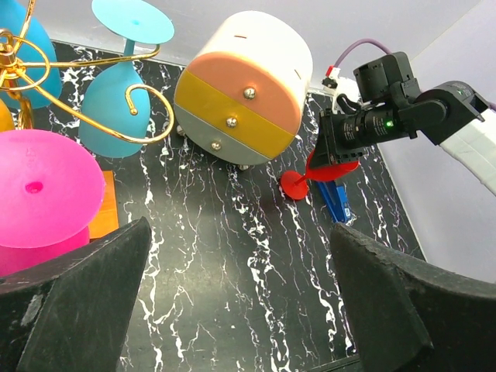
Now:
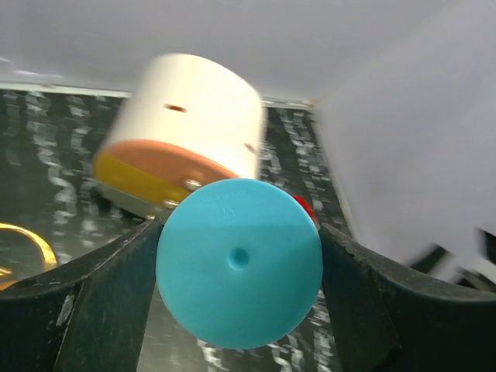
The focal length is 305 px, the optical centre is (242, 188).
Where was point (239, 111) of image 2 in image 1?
[291, 48]
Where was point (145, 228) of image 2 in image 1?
on the gripper
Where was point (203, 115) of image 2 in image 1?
[261, 42]
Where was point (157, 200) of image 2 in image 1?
[221, 121]
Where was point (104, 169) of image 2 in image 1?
[183, 89]
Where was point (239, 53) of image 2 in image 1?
hidden
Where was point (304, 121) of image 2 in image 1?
hidden
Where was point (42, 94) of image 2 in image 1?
[143, 61]
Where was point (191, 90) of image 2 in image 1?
[253, 28]
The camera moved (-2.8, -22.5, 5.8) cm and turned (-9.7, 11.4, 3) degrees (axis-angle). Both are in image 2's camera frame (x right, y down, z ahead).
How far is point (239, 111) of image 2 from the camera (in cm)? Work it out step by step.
Same point in image 1: (291, 48)
Lens distortion: small
Without the rotation = (291, 48) rotated by (9.7, -11.4, -3) degrees = (222, -20)
Disparity in y = -20 - 111 = -131 px
Pixels from centre = -20 - 188 = -208 px
Depth = (focal length · move down - pixels from centre · move ahead) / disparity = (305 · (-22.5) - (-208) · 5.8) / (-131) = (-6862.5 - (-1206.4)) / (-131) = -5656.1 / (-131) = 43.2 cm
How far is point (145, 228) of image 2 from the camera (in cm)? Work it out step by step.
Same point in image 1: it moves with the camera, so can't triangulate
Depth ≈ 12.9 cm
